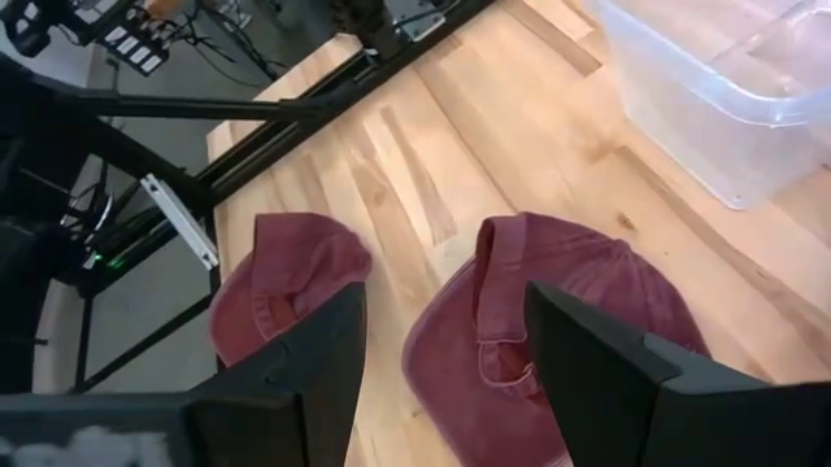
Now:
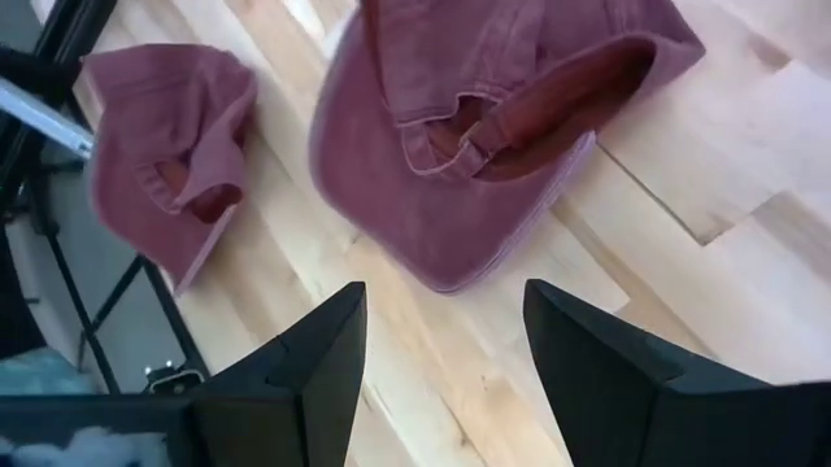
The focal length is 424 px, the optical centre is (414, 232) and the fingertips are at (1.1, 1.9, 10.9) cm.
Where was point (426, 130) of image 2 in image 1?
[498, 349]
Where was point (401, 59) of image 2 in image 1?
[494, 298]
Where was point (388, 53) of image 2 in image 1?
[486, 292]
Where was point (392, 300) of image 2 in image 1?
out of view
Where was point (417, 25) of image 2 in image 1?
[510, 279]
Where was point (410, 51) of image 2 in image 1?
[502, 294]
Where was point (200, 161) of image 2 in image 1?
[303, 305]
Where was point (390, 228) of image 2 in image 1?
[449, 417]
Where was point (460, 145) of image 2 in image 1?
[524, 372]
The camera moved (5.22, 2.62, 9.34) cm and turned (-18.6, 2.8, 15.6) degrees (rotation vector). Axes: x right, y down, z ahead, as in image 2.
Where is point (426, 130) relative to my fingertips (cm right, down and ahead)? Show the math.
Match in image 1: (498, 349)
Lens distortion: small
With the camera's turn undone = (498, 349) rotated by (18.6, -2.8, -15.6) degrees = (484, 187)
Shift in x = 484 - 426 = 58 px
Pixels from centre = 484 - 414 = 70 px
Depth = (focal length * move right - pixels from centre * move ahead) / shift = (424 * 5.22 - 70 * 9.34) / 58 = (2213.28 - 653.8) / 58 = 1559.48 / 58 = 26.9 cm
Right of the camera = (x - centre x) * depth / focal length = (426 - 414) * 26.9 / 424 = 0.8 cm
Down from the camera = (y - centre y) * depth / focal length = (130 - 232) * 26.9 / 424 = -6.5 cm
Offset = (right, down, depth) - fingertips = (0.8, -6.5, 26.9) - (1.1, 1.9, 10.9) = (-0.3, -8.4, 16.0) cm
Between the fingers? no
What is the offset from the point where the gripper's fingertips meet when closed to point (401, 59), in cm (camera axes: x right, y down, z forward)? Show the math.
Match in image 1: (494, 298)
Lens distortion: small
With the camera's turn undone = (494, 298) rotated by (18.6, -2.8, -15.6) degrees = (469, 139)
Shift in y = 139 - 59 = 80 px
Pixels from centre = 139 - 232 = -93 px
Depth = (focal length * move down - pixels from centre * move ahead) / shift = (424 * 2.62 - (-93) * 9.34) / 80 = (1110.88 - (-868.62)) / 80 = 1979.5 / 80 = 24.7 cm
Right of the camera = (x - centre x) * depth / focal length = (401 - 414) * 24.7 / 424 = -0.8 cm
Down from the camera = (y - centre y) * depth / focal length = (59 - 232) * 24.7 / 424 = -10.1 cm
Offset = (right, down, depth) - fingertips = (-0.8, -10.1, 24.7) - (1.1, 1.9, 10.9) = (-1.9, -12.0, 13.8) cm
Between the fingers? no
